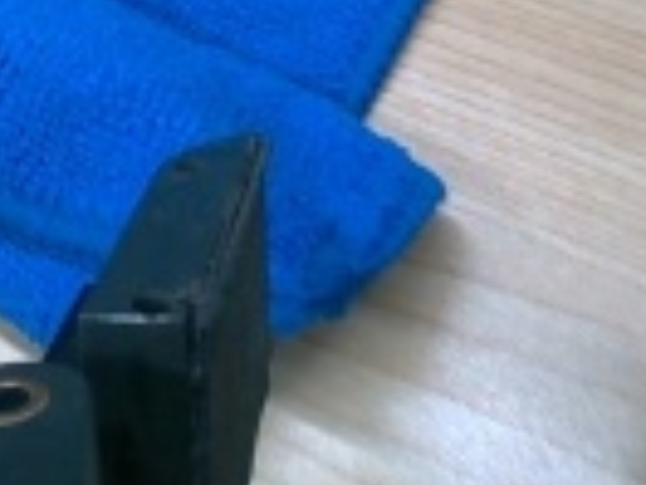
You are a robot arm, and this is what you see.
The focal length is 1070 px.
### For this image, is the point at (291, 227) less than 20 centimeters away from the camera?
Yes

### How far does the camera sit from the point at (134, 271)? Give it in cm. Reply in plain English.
The depth of the point at (134, 271) is 7.8 centimeters.

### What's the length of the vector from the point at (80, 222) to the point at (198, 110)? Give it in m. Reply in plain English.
The distance separating the point at (80, 222) and the point at (198, 110) is roughly 0.022 meters.

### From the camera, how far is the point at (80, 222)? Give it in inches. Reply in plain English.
From where the picture was taken, the point at (80, 222) is about 5.7 inches away.

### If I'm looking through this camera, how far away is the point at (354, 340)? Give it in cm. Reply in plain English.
From the lens, the point at (354, 340) is about 14.2 centimeters away.

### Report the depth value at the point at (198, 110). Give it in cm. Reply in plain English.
The camera is separated from the point at (198, 110) by 14.5 centimeters.

